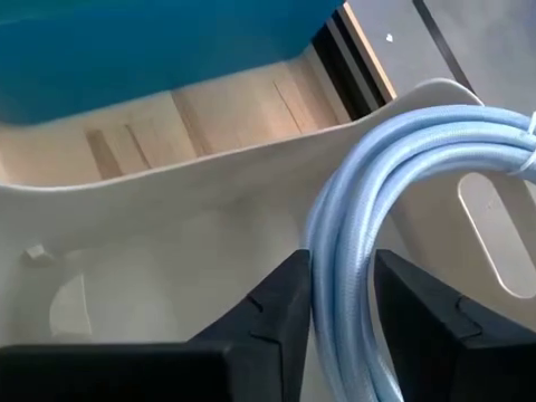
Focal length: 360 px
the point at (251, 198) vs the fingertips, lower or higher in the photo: higher
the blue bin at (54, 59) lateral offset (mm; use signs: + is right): -100
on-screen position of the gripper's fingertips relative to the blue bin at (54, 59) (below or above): below
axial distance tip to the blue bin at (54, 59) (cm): 4
